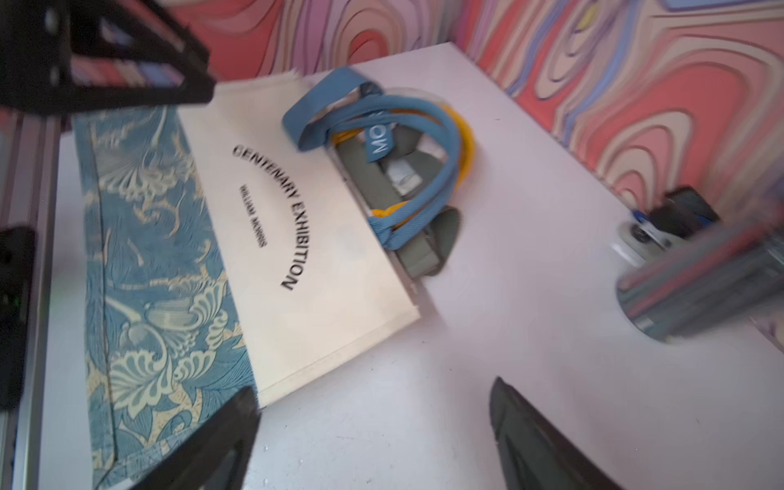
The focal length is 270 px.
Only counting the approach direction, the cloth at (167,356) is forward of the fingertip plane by 9.3 cm.
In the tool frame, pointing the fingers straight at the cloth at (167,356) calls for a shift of 16.8 cm to the left and 8.2 cm down.
